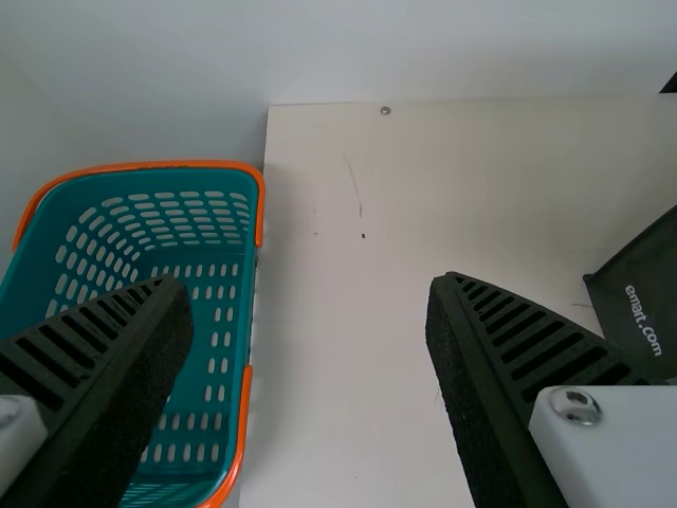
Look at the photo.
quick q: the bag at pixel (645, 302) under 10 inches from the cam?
no
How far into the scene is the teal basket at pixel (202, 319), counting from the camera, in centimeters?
about 60.3 centimeters
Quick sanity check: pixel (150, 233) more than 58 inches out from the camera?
no
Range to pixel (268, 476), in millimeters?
about 380 millimeters
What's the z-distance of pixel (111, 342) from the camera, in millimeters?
about 87 millimeters
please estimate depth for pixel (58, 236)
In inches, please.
about 19.2 inches
